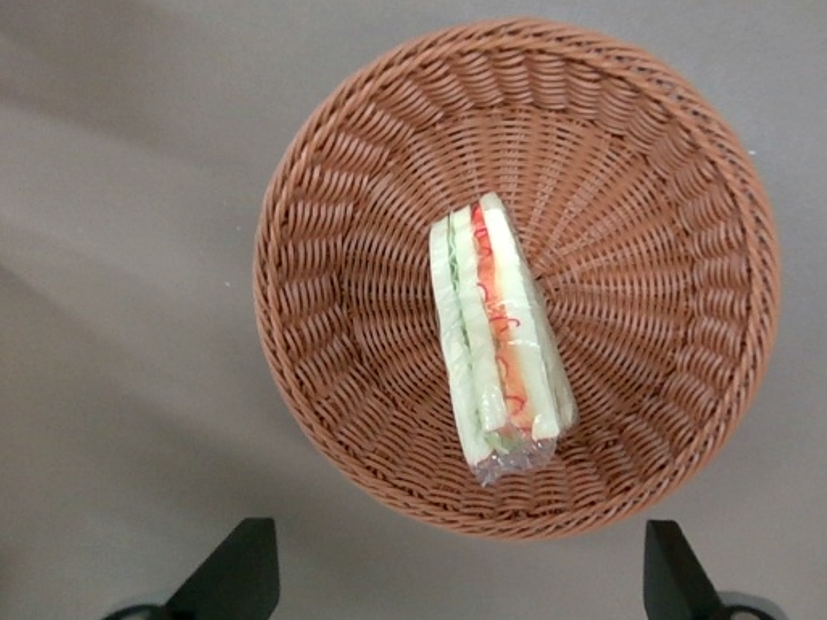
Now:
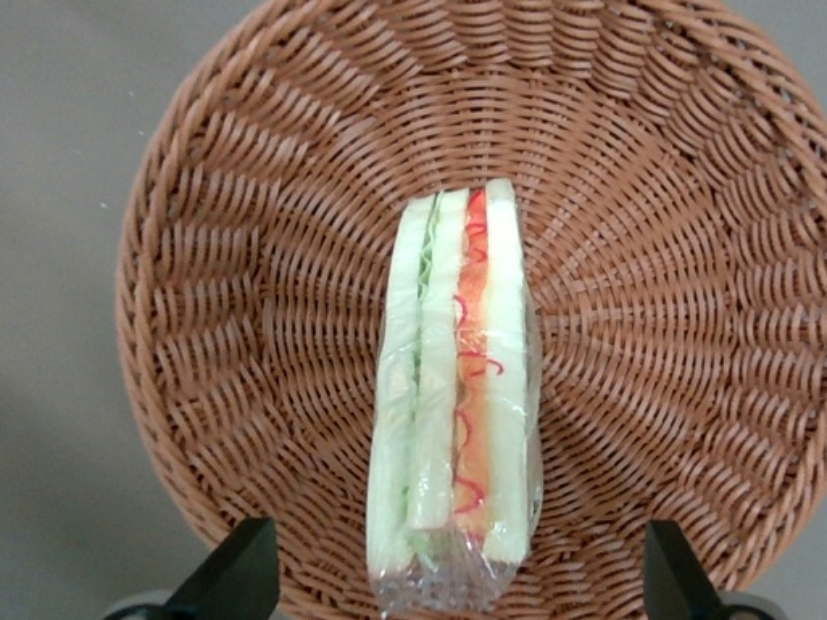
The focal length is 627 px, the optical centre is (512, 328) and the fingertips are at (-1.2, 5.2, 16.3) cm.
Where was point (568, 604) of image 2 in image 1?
[617, 473]
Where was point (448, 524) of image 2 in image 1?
[507, 423]
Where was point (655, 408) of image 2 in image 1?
[644, 321]
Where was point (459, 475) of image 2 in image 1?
[507, 394]
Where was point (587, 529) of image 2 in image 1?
[621, 420]
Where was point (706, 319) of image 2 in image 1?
[663, 248]
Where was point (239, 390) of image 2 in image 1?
[353, 384]
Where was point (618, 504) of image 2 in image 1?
[638, 397]
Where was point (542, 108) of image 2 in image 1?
[505, 133]
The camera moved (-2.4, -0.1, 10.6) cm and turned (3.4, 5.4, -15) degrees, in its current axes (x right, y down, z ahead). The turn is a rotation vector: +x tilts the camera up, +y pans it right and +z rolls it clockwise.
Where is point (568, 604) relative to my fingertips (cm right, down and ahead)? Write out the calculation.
In image 1: (617, 473)
Lens distortion: small
Corrected for the turn = (617, 473) rotated by (-3.4, -5.4, 15) degrees = (513, 526)
Parallax in y = 526 - 604 = -78 px
Pixels from centre = 526 - 328 = 198 px
Depth = (focal length * move down - pixels from centre * move ahead) / parallax = (627 * (-0.1) - 198 * 10.6) / (-78) = (-62.7 - 2098.8) / (-78) = -2161.5 / (-78) = 27.7 cm
Right of the camera = (x - centre x) * depth / focal length = (568 - 512) * 27.7 / 627 = 2.5 cm
Down from the camera = (y - centre y) * depth / focal length = (604 - 328) * 27.7 / 627 = 12.2 cm
From the fingertips = (right, down, depth) - fingertips = (2.5, 12.2, 27.7) - (-1.2, 5.2, 16.3) = (3.7, 7.0, 11.4) cm
Would closing now pinch that exact spot? no
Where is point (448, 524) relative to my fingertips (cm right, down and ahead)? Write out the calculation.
In image 1: (507, 423)
Lens distortion: small
Corrected for the turn = (507, 423) rotated by (-3.4, -5.4, 15) degrees = (418, 449)
Parallax in y = 449 - 524 = -75 px
Pixels from centre = 449 - 328 = 121 px
Depth = (focal length * move down - pixels from centre * move ahead) / parallax = (627 * (-0.1) - 121 * 10.6) / (-75) = (-62.7 - 1282.6) / (-75) = -1345.3 / (-75) = 17.9 cm
Right of the camera = (x - centre x) * depth / focal length = (448 - 512) * 17.9 / 627 = -1.8 cm
Down from the camera = (y - centre y) * depth / focal length = (524 - 328) * 17.9 / 627 = 5.6 cm
From the fingertips = (right, down, depth) - fingertips = (-1.8, 5.6, 17.9) - (-1.2, 5.2, 16.3) = (-0.6, 0.4, 1.6) cm
Would closing now pinch that exact spot? maybe
